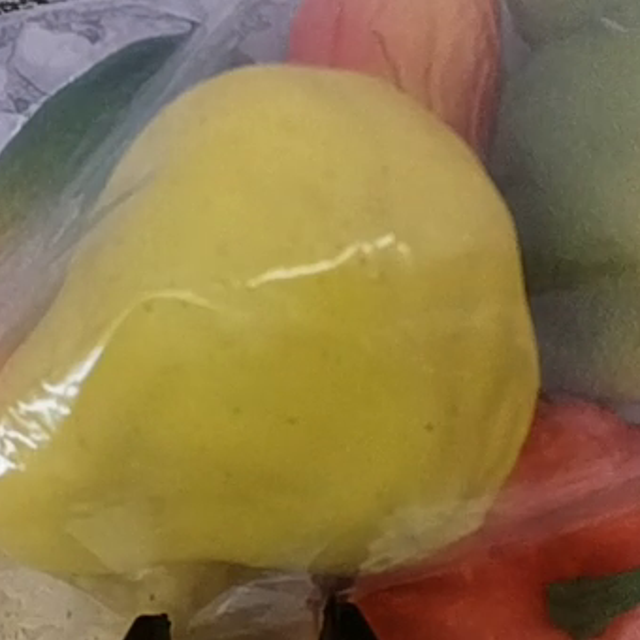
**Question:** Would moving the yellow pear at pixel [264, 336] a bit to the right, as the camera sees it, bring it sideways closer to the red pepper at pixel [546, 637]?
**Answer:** yes

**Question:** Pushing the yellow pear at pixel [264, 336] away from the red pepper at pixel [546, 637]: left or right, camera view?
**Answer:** left

